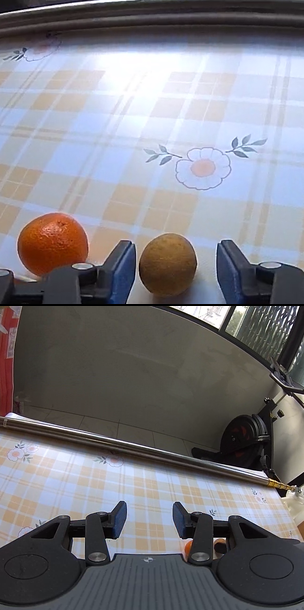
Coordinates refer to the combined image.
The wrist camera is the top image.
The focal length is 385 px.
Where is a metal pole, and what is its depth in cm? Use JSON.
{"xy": [228, 16], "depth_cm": 29.1}
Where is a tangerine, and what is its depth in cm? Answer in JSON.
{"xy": [53, 243], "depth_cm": 16.6}
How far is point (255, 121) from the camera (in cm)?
22.7
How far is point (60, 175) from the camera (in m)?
0.23
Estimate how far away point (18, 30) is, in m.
0.37
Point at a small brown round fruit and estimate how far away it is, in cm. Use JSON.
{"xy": [167, 264], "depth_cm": 15.5}
